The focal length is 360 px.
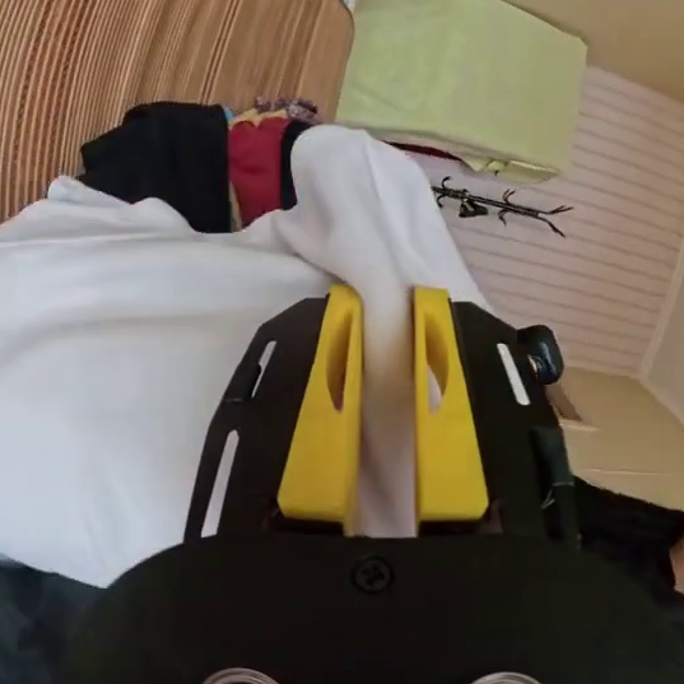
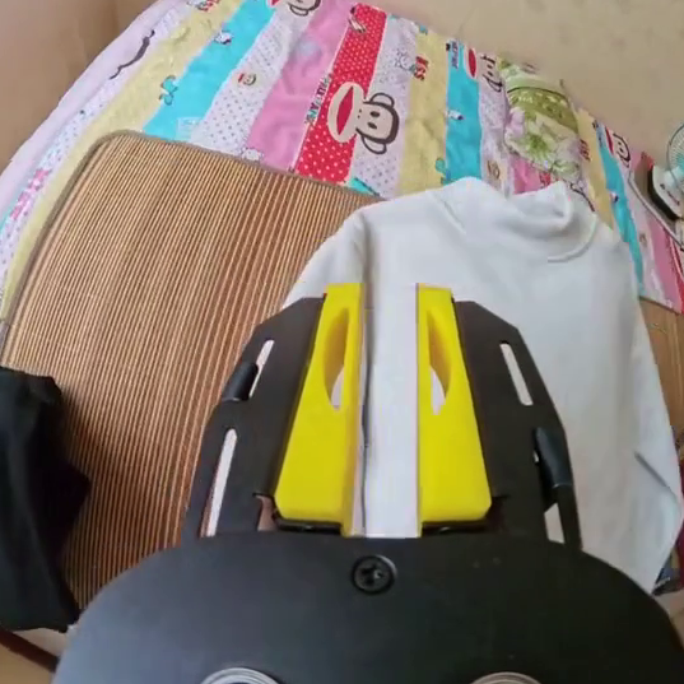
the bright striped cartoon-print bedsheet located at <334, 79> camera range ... 71.5 cm
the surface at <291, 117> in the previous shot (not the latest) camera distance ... 70.9 cm
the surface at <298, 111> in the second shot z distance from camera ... 67.2 cm
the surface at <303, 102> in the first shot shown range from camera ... 79.4 cm
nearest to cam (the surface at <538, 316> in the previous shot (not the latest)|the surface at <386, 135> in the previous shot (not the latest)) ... The surface at <386, 135> in the previous shot (not the latest)
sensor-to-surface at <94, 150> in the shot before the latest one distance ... 34.9 cm
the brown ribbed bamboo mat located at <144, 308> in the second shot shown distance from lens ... 53.1 cm
